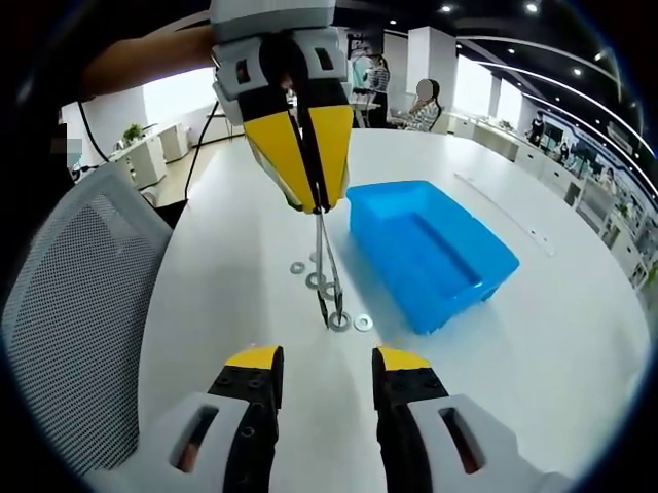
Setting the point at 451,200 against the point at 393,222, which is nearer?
the point at 451,200

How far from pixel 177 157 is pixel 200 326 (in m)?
4.272

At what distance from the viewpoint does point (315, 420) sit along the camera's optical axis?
114 mm

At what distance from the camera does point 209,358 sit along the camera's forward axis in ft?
0.463

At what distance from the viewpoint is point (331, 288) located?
200 millimetres

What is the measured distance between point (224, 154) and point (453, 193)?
595 mm

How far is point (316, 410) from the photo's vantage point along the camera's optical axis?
0.119m

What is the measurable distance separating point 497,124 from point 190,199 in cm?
585.8

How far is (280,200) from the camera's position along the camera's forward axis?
317mm

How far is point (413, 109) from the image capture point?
1726 mm

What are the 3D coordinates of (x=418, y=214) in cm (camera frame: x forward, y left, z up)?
(28.0, -12.2, 5.1)

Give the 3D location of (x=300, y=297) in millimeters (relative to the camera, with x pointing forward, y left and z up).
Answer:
(191, 27, -42)

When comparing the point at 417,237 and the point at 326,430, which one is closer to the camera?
the point at 326,430

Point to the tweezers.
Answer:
(324,258)

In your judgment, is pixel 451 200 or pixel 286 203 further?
pixel 286 203

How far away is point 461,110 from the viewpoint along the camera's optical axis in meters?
3.363

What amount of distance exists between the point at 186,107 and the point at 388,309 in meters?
4.780

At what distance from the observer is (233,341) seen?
15.6 cm
